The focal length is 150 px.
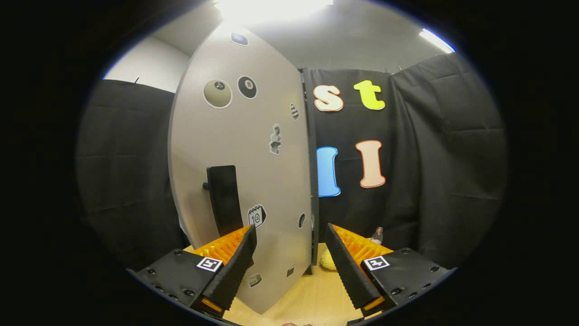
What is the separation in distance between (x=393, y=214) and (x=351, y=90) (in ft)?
3.30

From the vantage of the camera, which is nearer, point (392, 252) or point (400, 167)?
point (392, 252)

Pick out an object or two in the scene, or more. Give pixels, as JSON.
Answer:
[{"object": "black cloth wall", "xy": [443, 158]}, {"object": "black handle", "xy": [224, 199]}, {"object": "small clear bottle", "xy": [377, 235]}, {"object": "grey shoe cabinet door", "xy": [244, 181]}, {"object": "light wooden tabletop", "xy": [312, 299]}]

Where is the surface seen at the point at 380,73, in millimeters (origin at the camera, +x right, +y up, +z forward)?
(719, 908, 804)

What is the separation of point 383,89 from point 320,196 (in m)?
1.00

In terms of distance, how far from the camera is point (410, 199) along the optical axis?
2.410ft

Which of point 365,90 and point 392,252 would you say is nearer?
point 392,252

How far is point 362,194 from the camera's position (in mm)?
809

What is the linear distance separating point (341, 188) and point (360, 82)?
0.89 metres

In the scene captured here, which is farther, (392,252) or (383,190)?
(383,190)

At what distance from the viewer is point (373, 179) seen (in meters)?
0.80

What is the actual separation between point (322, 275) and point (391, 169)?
0.78 m

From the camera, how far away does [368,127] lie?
82.0 centimetres

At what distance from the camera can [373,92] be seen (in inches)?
32.17

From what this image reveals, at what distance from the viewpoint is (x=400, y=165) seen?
2.523 ft

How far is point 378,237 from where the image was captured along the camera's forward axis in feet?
1.72

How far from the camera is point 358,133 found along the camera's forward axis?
0.83 m

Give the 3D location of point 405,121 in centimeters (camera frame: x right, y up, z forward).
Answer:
(78.8, 38.0, 76.2)
